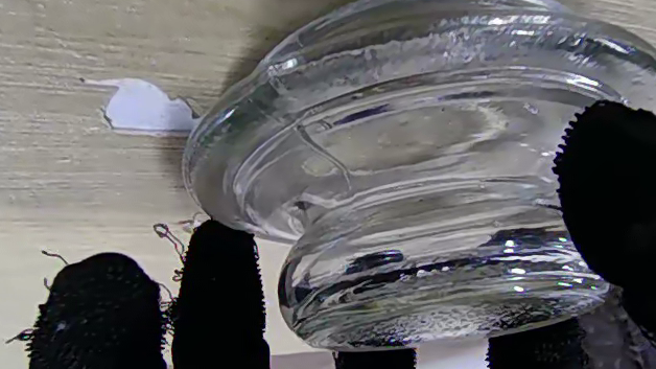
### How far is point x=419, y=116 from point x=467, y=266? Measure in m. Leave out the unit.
0.028

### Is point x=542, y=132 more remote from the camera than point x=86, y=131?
No

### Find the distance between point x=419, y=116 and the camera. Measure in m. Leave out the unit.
0.098

